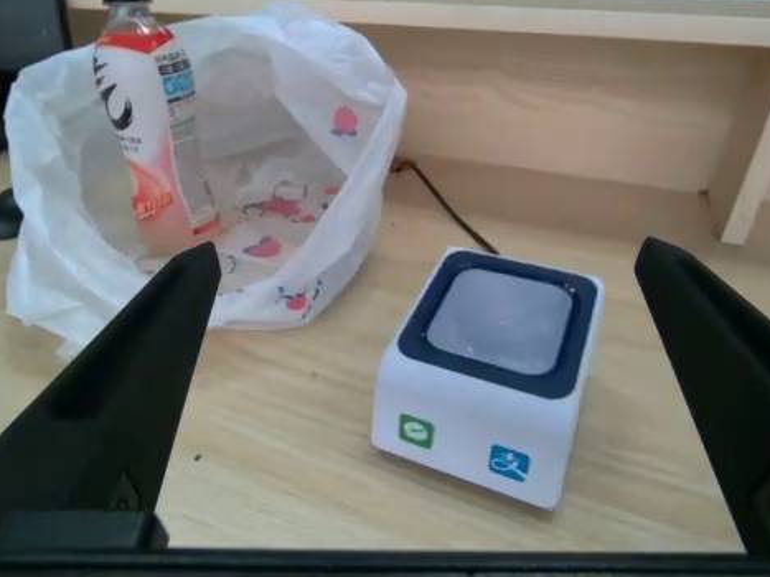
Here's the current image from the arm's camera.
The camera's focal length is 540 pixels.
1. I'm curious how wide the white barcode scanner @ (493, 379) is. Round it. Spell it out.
Ten centimetres.
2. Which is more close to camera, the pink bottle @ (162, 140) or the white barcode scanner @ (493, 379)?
The white barcode scanner.
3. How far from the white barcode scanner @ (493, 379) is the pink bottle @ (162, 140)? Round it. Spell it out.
Thirty-one centimetres.
